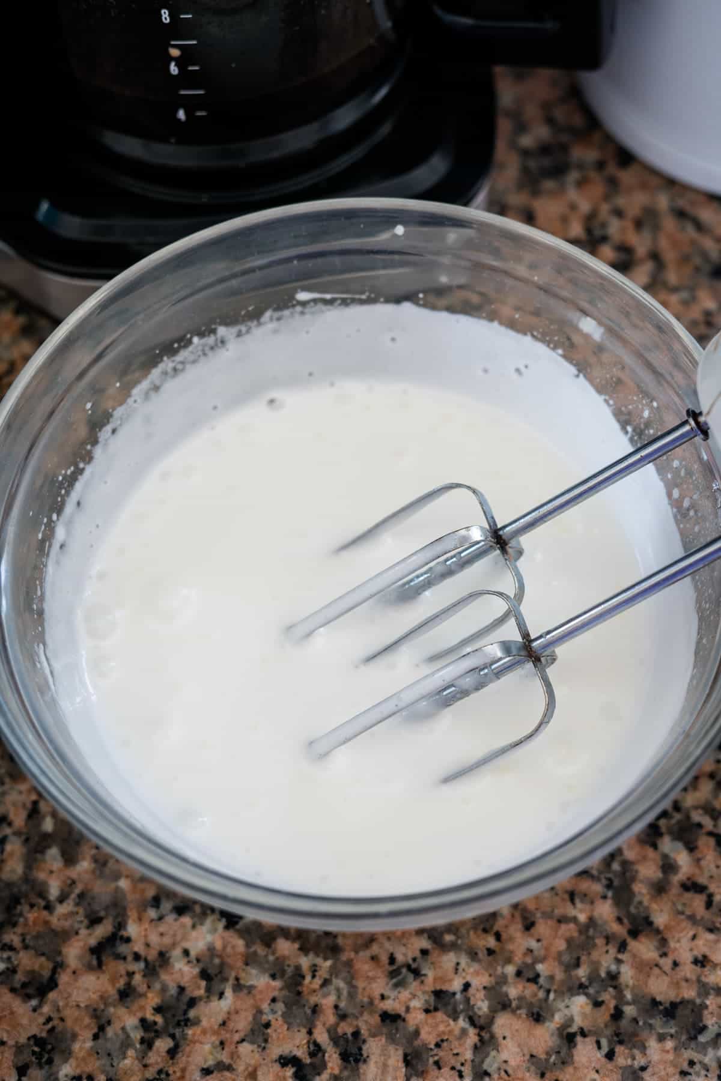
deeper object, the spot at pixel (587, 786) vs the spot at pixel (429, 341) = spot at pixel (429, 341)
the spot at pixel (319, 561)–the whipped cream batter near (267, 558) distance (centimetres) = 1.7
measured depth of the whipped cream batter (centimetres) = 55.7
the spot at pixel (482, 333) observed depth (centimetres) = 58.1
the spot at pixel (319, 561) observed depth (centimetres) = 55.4
